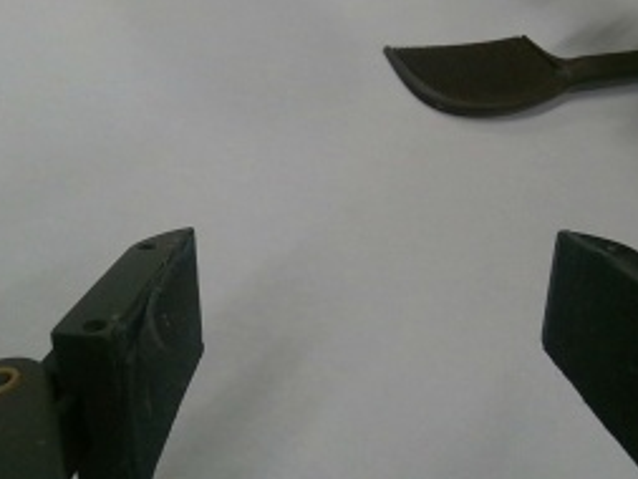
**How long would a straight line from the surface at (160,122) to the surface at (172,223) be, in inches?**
1.8 in

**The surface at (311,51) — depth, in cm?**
25.6 cm

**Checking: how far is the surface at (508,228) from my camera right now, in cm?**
23.1 cm

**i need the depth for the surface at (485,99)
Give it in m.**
0.276 m

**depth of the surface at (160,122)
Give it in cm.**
19.9 cm

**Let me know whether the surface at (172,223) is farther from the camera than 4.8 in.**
yes

